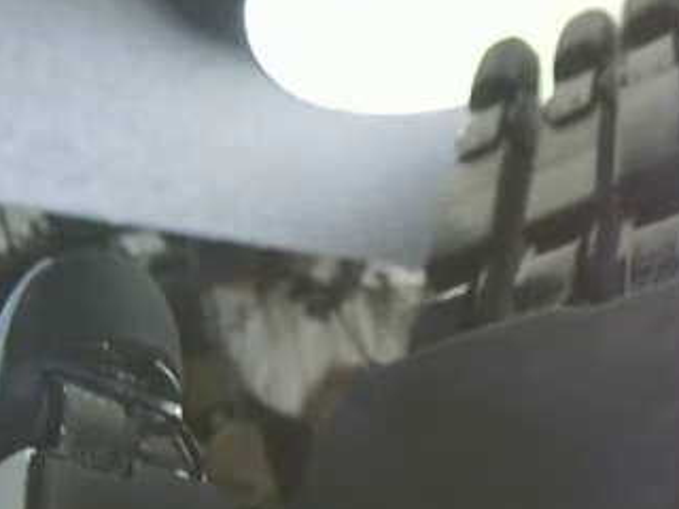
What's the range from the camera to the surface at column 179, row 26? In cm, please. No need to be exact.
24 cm

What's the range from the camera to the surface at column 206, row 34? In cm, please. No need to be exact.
25 cm

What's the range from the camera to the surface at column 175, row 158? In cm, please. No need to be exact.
35 cm

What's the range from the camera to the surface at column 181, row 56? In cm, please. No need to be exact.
26 cm

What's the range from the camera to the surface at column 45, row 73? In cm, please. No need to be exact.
25 cm

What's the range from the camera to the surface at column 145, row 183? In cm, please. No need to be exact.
37 cm

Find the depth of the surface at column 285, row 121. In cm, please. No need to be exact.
34 cm

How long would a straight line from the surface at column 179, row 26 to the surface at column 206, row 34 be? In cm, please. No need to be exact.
1 cm

